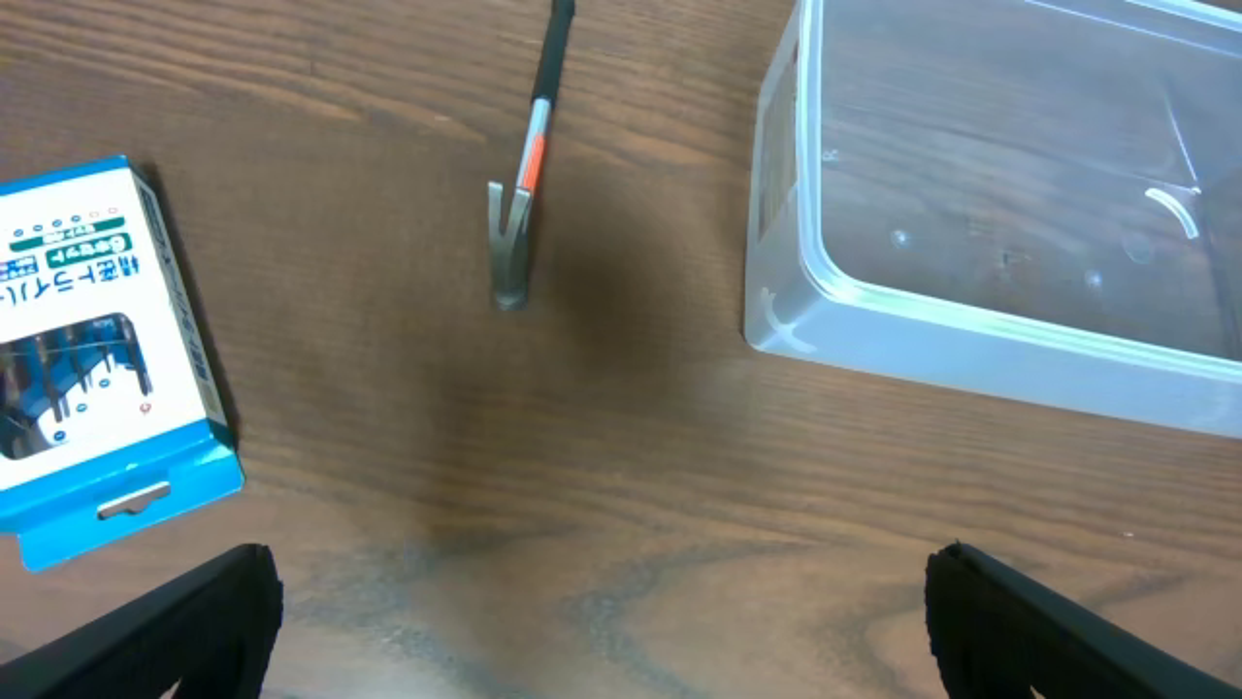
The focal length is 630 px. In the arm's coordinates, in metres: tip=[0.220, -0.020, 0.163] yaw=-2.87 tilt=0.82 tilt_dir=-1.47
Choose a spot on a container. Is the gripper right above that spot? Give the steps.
Container: pixel (994, 235)
Spot straight below the gripper: (543, 574)
Offset right in the picture ≈ 0.239 m
Offset up in the picture ≈ 0.180 m
Picture right, in the arm's axes = (cos(yaw), sin(yaw)) = (cos(-2.87), sin(-2.87)) = (-0.963, -0.268)
Picture up, in the arm's axes = (-sin(yaw), cos(yaw)) = (0.268, -0.963)
Move = offset right × picture right + offset up × picture up = 0.239 × (-0.963, -0.268) + 0.180 × (0.268, -0.963) = (-0.182, -0.237) m
Goal = tip + move = (0.220, -0.020) + (-0.182, -0.237) = (0.038, -0.257) m
Distance to move = √((-0.182)² + (-0.237)²) = 0.299 m
Lined up (within 0.02 m)? 0.299 ≥ 0.02, so no
